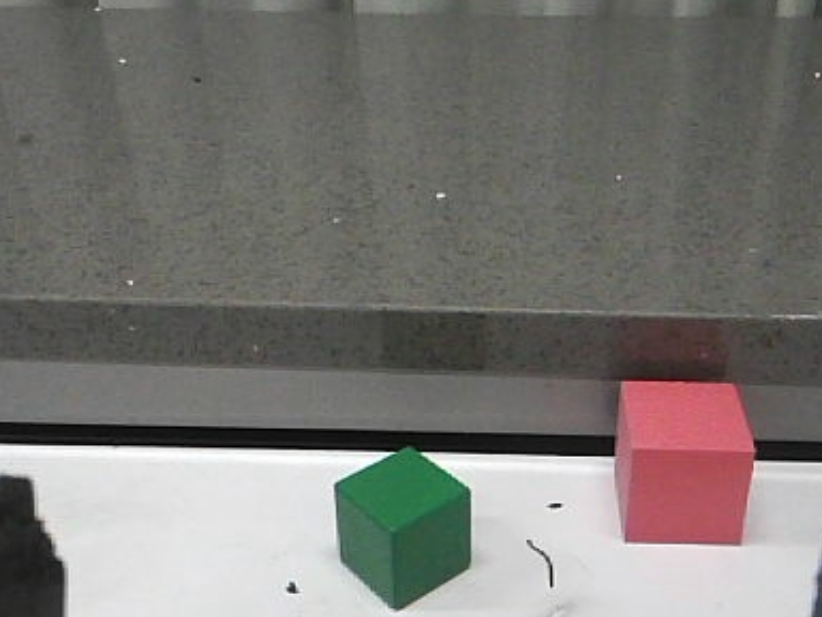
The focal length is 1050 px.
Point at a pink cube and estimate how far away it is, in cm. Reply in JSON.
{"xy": [683, 438], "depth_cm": 51.2}
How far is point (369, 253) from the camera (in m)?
0.613
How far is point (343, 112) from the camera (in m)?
0.831
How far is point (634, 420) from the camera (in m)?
0.525
